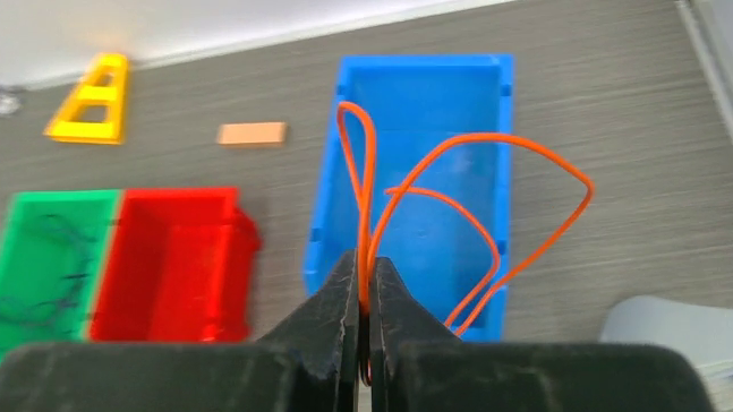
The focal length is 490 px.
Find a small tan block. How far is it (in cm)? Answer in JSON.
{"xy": [264, 134], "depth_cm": 54.8}
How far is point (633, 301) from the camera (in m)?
0.383
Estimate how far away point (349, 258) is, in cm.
13.8
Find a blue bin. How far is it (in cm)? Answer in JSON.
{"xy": [434, 97], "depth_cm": 46.5}
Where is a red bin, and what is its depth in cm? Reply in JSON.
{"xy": [173, 290], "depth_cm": 50.8}
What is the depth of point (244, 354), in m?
0.034
